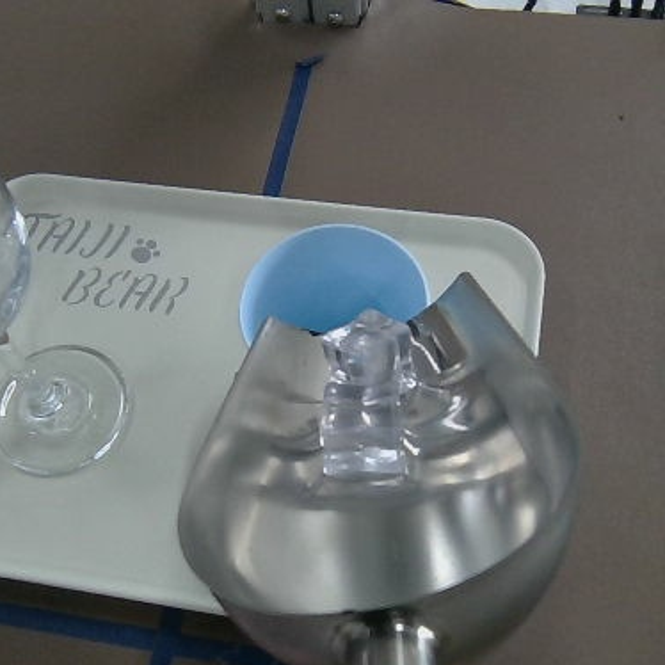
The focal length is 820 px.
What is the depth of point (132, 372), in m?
0.42
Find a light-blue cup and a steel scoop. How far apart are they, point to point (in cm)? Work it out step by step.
Light-blue cup: pixel (326, 274), depth ≈ 35.9 cm
Steel scoop: pixel (368, 582), depth ≈ 14.5 cm
Offset in the image plane ≈ 9.4 cm
Depth offset = 35.9 − 14.5 = 21.4 cm
Total distance = √(offset in the image plane² + depth offset²) = √(9.4² + 21.4²) = 23.4 cm
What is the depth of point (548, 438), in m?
0.17
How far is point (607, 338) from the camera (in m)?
0.41
